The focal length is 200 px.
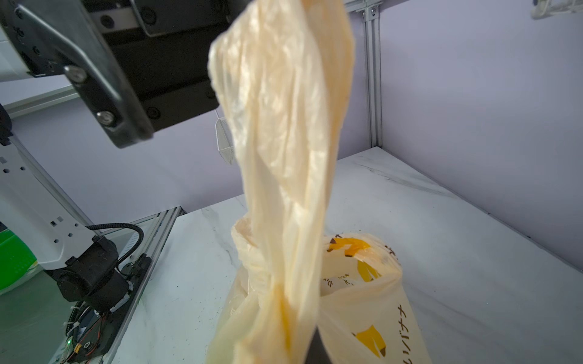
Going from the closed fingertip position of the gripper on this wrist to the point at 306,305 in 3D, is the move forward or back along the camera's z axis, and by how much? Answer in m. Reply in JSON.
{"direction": "back", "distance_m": 0.029}

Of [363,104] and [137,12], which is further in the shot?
[363,104]

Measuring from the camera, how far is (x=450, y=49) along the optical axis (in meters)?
0.382

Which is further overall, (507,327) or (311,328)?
(507,327)

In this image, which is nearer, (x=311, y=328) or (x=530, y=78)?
(x=311, y=328)

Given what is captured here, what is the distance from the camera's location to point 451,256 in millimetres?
335

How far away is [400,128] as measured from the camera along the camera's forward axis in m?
0.584

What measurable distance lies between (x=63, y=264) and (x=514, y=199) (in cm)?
77.1

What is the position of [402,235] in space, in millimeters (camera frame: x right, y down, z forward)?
(219, 106, 391)

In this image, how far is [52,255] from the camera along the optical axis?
0.334 meters

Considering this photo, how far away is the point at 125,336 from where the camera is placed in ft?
1.226

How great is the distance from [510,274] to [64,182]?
106.1 centimetres

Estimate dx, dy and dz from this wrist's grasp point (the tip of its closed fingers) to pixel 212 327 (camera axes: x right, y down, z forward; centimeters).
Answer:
(-12.6, 18.8, 25.0)

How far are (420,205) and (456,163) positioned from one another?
0.115 metres

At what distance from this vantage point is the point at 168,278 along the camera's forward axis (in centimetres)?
46.0

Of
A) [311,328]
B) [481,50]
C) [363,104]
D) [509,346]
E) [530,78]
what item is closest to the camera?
[311,328]

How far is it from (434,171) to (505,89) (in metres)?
0.220

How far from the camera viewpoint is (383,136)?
0.678m

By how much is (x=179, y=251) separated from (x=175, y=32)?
53.1 centimetres

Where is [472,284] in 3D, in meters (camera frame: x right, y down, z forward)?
(0.267, 0.147, 0.295)

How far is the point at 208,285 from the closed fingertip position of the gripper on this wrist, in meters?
0.392

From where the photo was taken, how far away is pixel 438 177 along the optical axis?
0.495m

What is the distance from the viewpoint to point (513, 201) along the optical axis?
349 mm

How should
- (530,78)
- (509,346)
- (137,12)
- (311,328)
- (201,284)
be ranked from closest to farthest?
(311,328) < (137,12) < (509,346) < (530,78) < (201,284)

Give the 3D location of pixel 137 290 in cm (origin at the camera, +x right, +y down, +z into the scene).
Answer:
(-32.9, 23.5, 44.5)

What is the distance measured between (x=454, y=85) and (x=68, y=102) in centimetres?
90.9

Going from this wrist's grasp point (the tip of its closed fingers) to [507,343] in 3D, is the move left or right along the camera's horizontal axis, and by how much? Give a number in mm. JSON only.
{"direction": "right", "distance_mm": 257}
